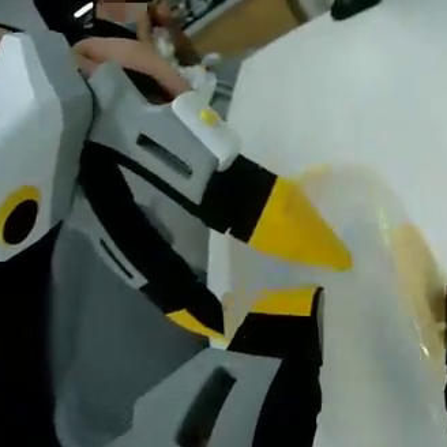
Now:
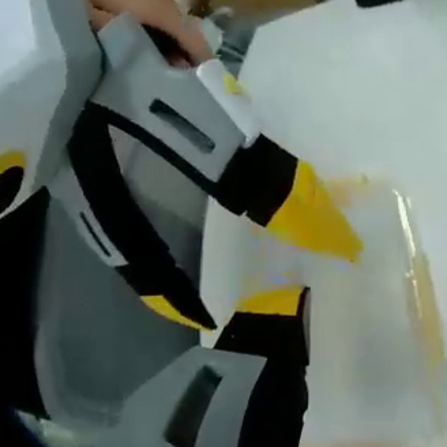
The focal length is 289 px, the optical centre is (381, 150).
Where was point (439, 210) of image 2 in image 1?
[442, 197]
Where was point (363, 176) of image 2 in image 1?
[358, 178]
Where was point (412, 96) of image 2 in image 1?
[397, 90]
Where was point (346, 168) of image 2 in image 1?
[340, 173]
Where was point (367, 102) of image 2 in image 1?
[354, 106]
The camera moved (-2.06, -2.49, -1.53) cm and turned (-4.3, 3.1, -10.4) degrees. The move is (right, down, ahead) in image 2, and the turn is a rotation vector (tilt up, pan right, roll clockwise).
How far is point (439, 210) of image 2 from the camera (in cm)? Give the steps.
In image 1: (442, 197)
Lens distortion: small
Without the rotation = (442, 197) rotated by (4.3, -3.1, 10.4) degrees = (418, 183)
Shift in y = 183 - 210 = -27 px
Pixels from centre = 183 - 150 = 33 px
Depth = (focal length * move down - pixels from centre * move ahead) / shift = (289 * (-2.49) - 33 * (-1.53)) / (-27) = (-719.61 - (-50.49)) / (-27) = -669.12 / (-27) = 24.8 cm
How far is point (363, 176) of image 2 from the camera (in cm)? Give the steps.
In image 1: (358, 178)
Lens distortion: small
Without the rotation = (358, 178) rotated by (4.3, -3.1, 10.4) degrees = (340, 150)
Shift in y = 150 - 176 = -26 px
Pixels from centre = 150 - 150 = 0 px
Depth = (focal length * move down - pixels from centre * move ahead) / shift = (289 * (-2.49) - 0 * (-1.53)) / (-26) = (-719.61 - 0) / (-26) = -719.61 / (-26) = 27.7 cm
